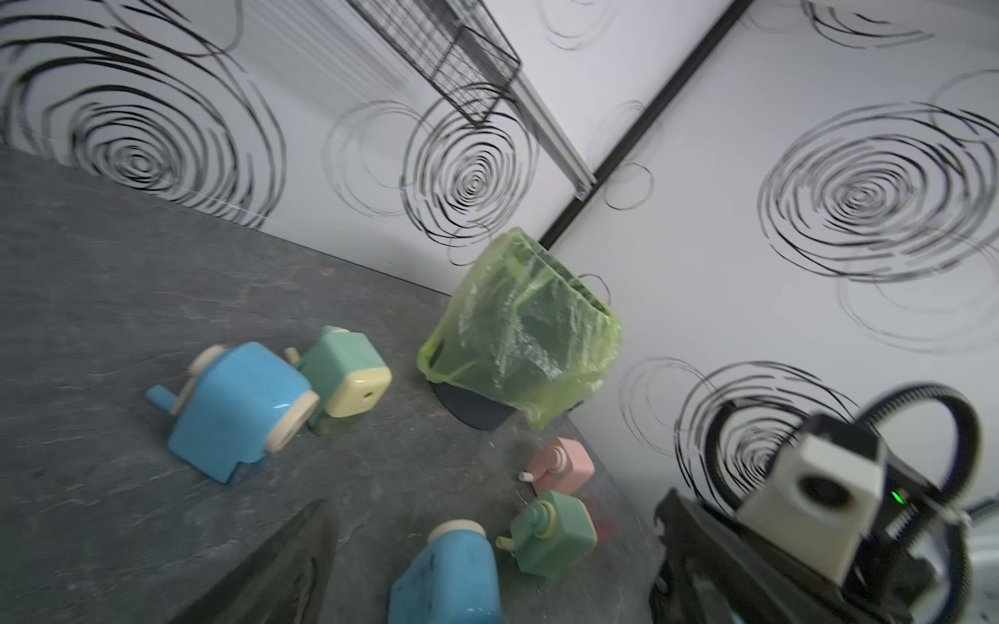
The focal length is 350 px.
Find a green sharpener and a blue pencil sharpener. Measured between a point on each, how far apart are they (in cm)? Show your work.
Green sharpener: pixel (553, 534), depth ≈ 37.2 cm
Blue pencil sharpener: pixel (244, 404), depth ≈ 23.8 cm
Gap in the image plane ≈ 28.4 cm
Depth gap = 37.2 - 23.8 = 13.4 cm
Distance = sqrt(gap in the image plane^2 + depth gap^2) = sqrt(28.4^2 + 13.4^2) = 31.4 cm
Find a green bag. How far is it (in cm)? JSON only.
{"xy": [525, 341], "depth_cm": 41.5}
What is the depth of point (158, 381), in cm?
28.1
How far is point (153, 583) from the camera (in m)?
0.20
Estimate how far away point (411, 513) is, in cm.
35.0
